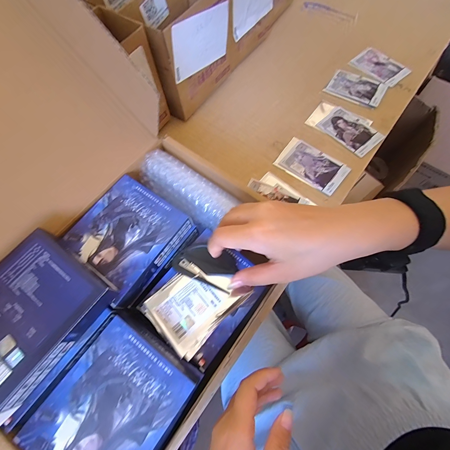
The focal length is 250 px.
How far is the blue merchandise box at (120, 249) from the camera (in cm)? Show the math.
Edge pixels: (110, 306), (193, 223)
True size ≈ 13.7 cm
Size in the image = sqrt((193 - 110)^2 + (306 - 223)^2) = 117 px
Distance = focal length * true size / size in the image = 250 * 13.7 / 117 = 29.3 cm
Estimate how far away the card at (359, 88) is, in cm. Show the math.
Edge pixels: (330, 80), (382, 98)
True size ≈ 10.6 cm
Size in the image = sqrt((382 - 330)^2 + (98 - 80)^2) = 55 px
Distance = focal length * true size / size in the image = 250 * 10.6 / 55 = 48.2 cm
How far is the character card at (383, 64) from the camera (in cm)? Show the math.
Edge pixels: (358, 54), (401, 80)
True size ≈ 10.0 cm
Size in the image = sqrt((401 - 358)^2 + (80 - 54)^2) = 50 px
Distance = focal length * true size / size in the image = 250 * 10.0 / 50 = 50.0 cm
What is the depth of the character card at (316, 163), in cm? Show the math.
Edge pixels: (283, 149), (341, 183)
True size ≈ 11.1 cm
Size in the image = sqrt((341 - 283)^2 + (183 - 149)^2) = 67 px
Distance = focal length * true size / size in the image = 250 * 11.1 / 67 = 41.4 cm
